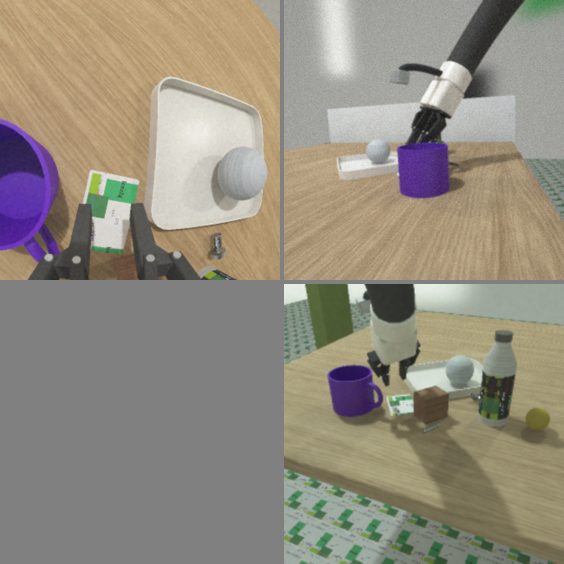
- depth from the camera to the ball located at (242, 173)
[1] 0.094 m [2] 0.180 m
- 2
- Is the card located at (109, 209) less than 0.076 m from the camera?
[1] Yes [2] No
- 2
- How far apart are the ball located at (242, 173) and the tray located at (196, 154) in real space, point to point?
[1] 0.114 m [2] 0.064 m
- 2
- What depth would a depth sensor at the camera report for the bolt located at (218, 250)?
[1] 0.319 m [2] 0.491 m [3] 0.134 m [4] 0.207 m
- 4
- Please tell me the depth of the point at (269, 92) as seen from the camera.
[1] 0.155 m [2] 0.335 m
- 2
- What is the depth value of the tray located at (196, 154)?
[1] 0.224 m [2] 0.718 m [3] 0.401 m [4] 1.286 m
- 1
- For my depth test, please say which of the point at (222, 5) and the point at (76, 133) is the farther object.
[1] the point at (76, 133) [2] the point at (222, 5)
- 2
